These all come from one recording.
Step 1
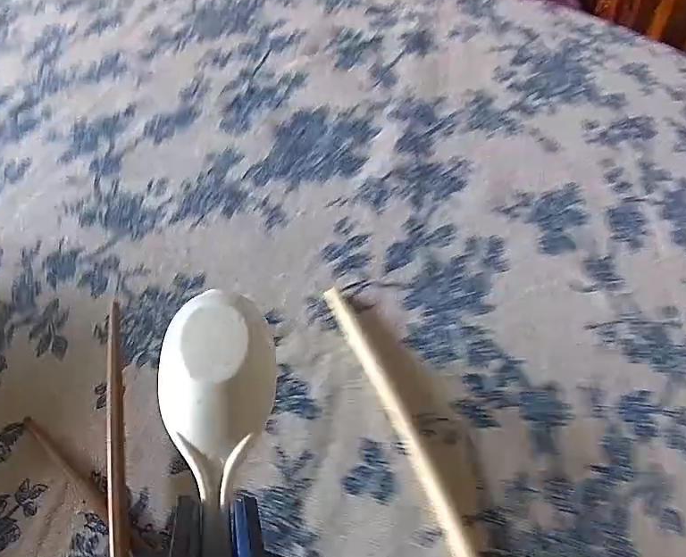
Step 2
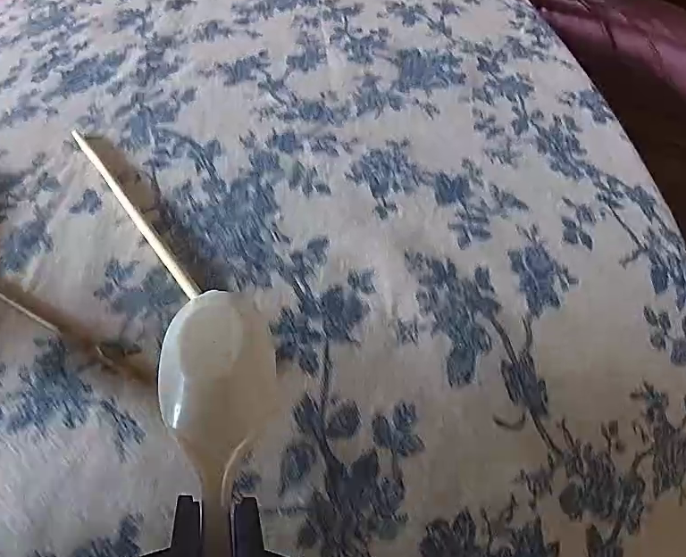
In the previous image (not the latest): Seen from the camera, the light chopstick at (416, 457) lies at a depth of 6.3 in.
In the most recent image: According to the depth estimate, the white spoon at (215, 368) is 5.1 in from the camera.
